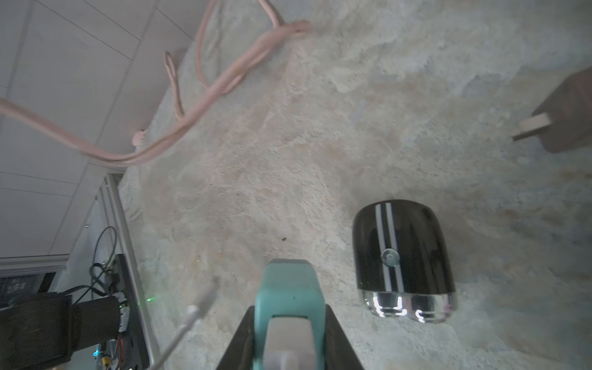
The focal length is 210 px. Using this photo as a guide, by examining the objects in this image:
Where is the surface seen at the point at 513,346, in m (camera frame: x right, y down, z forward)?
(0.133, 0.082, 0.121)

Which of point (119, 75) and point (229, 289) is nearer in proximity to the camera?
point (229, 289)

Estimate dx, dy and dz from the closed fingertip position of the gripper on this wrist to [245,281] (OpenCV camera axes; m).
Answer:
(-0.047, 0.039, 0.141)

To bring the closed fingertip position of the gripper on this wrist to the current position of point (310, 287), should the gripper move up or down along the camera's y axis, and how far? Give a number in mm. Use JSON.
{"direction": "up", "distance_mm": 19}

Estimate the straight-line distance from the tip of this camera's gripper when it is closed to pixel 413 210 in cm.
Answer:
9.6

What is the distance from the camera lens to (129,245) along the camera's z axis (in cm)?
40.5

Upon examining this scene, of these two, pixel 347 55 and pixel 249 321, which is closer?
pixel 249 321

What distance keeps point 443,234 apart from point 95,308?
18.28 inches

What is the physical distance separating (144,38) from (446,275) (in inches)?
21.52

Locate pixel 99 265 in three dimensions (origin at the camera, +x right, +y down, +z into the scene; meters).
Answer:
(-0.367, 0.126, 0.406)

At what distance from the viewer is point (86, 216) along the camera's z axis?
0.548 metres

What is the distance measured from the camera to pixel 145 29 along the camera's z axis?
380mm

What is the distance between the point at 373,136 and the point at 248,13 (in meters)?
0.259

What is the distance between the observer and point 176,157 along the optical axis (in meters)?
0.350

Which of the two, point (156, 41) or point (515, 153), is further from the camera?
point (156, 41)

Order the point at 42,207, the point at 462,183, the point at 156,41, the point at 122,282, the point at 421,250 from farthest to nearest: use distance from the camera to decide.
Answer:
the point at 42,207
the point at 156,41
the point at 122,282
the point at 462,183
the point at 421,250

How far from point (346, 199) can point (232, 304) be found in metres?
0.172

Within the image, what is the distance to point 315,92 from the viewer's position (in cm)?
21.7

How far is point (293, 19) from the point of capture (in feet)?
0.803

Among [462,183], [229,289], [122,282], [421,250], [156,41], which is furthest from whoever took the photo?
[156,41]

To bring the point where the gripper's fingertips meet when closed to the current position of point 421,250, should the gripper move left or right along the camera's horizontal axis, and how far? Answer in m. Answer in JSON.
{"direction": "right", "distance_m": 0.080}

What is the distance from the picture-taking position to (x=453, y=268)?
141 millimetres

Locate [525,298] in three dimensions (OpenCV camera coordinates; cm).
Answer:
(14.0, 5.5, 12.1)

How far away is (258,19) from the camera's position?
27.8 centimetres

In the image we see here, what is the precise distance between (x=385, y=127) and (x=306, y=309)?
0.514 feet

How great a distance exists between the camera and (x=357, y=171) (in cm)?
18.3

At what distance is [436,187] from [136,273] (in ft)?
1.508
